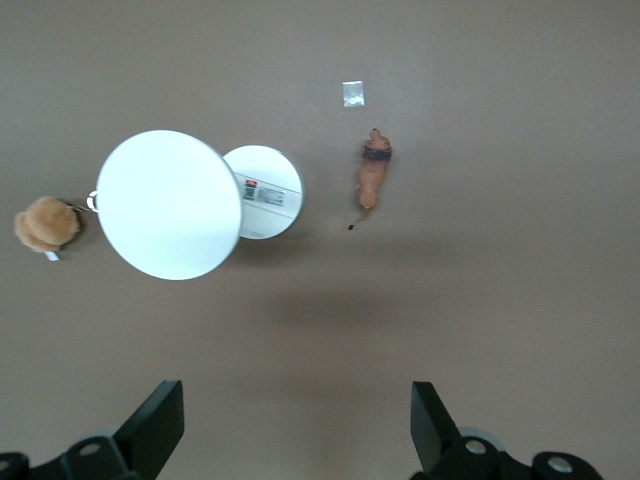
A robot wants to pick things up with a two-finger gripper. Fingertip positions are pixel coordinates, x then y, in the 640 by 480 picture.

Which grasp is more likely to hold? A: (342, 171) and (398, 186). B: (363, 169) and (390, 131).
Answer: A

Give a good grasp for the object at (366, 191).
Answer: [[345, 175], [403, 148]]

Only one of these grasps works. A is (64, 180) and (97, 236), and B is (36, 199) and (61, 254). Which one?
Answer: B

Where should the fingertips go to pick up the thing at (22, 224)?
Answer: [[42, 191], [64, 255]]

